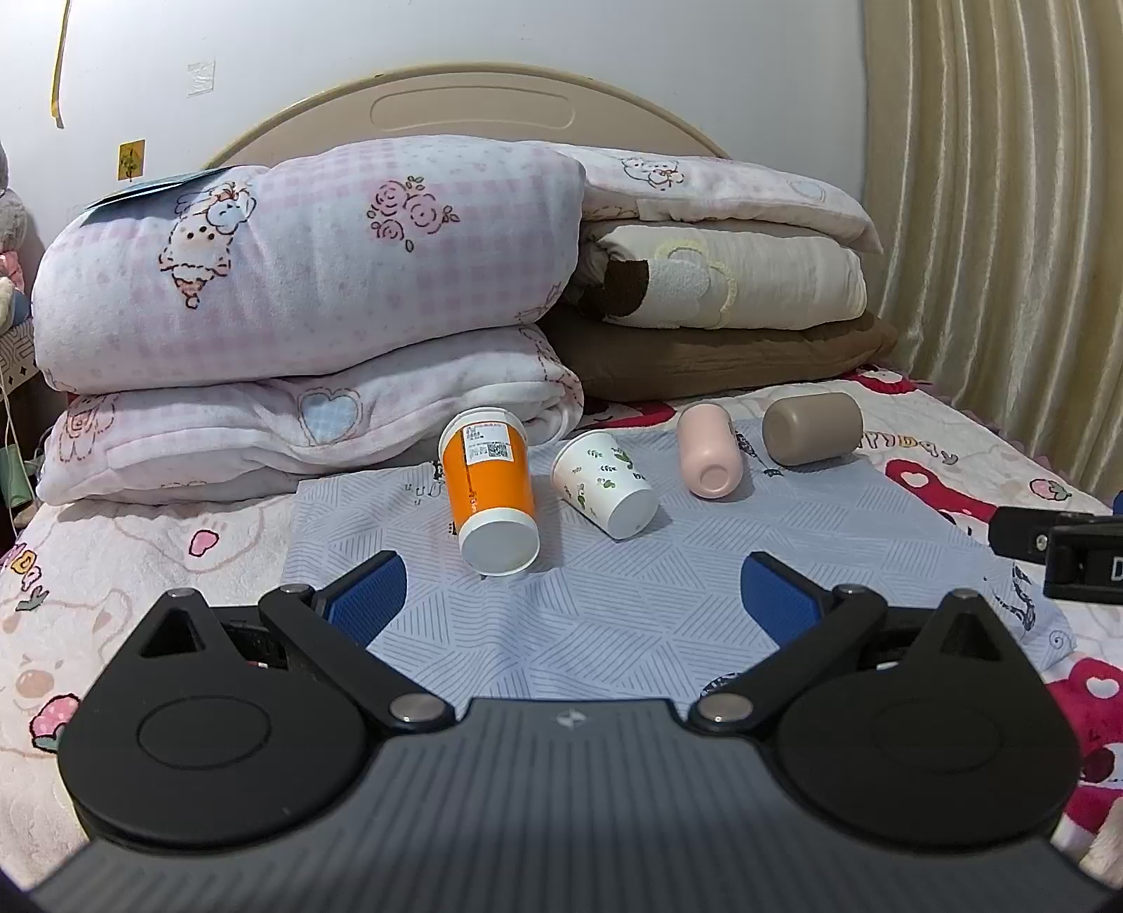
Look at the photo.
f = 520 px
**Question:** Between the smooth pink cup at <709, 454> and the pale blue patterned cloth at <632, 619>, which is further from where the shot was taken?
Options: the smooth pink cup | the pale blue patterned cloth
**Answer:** the smooth pink cup

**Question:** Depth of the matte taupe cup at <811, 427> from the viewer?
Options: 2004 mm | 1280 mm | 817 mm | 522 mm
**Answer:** 522 mm

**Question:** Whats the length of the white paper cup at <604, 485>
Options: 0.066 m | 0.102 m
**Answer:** 0.102 m

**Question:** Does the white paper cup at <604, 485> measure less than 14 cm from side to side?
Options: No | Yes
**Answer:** Yes

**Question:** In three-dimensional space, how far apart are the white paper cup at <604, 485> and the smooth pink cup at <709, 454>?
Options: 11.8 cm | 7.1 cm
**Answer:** 11.8 cm

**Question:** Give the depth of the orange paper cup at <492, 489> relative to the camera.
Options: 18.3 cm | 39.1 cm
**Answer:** 39.1 cm

